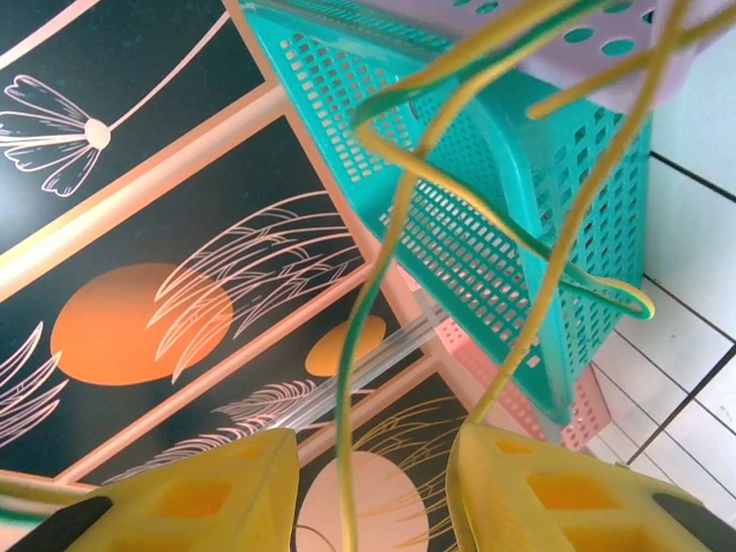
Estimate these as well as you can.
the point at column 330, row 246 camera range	68.9 cm
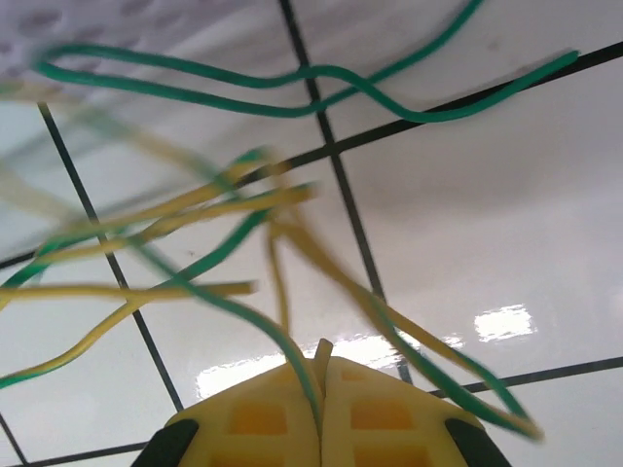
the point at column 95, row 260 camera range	15.7 cm
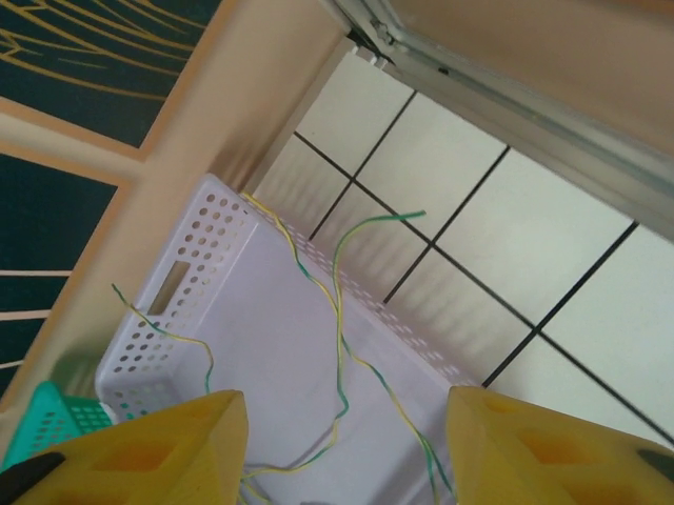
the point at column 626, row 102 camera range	25.7 cm
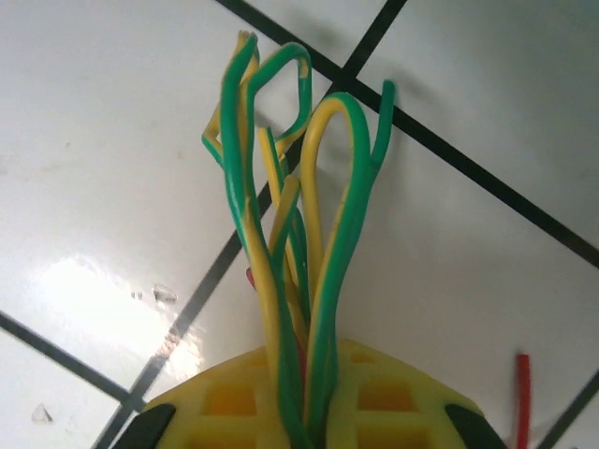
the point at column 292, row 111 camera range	9.0 cm
